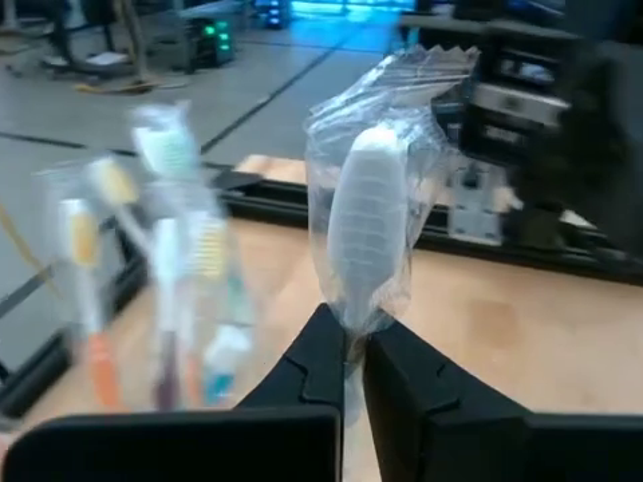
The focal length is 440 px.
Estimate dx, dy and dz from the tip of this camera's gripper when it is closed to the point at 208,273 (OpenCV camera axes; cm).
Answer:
(-5.9, -0.5, 8.6)

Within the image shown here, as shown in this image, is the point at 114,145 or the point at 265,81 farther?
the point at 265,81

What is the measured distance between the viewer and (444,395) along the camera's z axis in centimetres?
6.3

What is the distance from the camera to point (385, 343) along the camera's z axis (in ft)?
0.273

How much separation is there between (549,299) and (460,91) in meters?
0.297

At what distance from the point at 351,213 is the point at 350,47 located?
539.5cm

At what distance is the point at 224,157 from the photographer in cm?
270.2

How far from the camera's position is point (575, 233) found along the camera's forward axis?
460 millimetres

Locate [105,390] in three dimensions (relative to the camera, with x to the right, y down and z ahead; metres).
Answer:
(-0.106, 0.073, 0.208)

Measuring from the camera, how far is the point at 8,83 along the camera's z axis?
3.928 m

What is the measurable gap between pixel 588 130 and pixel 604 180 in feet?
0.091

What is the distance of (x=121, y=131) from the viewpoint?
3022 mm

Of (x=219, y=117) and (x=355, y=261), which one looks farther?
(x=219, y=117)

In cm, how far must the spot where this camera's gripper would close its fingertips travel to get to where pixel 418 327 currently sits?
28.6

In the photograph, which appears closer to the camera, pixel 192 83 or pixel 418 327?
pixel 418 327

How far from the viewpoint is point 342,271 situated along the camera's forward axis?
89mm

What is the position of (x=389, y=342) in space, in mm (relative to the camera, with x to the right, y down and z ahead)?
(13, 19, 83)

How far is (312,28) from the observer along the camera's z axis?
5.324 metres

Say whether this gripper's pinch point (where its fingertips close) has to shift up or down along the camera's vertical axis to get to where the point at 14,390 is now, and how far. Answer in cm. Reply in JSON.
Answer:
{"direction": "down", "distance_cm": 8.4}

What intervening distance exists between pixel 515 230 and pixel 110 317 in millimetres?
402

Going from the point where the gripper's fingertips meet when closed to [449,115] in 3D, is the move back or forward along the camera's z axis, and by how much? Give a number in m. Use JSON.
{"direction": "forward", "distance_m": 0.088}

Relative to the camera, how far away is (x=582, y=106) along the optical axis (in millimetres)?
155

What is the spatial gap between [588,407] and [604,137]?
24.5 centimetres

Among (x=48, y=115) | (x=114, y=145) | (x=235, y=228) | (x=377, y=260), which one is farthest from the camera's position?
(x=48, y=115)

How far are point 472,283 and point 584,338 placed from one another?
0.104 metres

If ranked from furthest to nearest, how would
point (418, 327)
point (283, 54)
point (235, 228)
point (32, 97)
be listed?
point (283, 54)
point (32, 97)
point (235, 228)
point (418, 327)

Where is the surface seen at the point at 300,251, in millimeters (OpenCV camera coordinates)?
(-23, 11, 468)
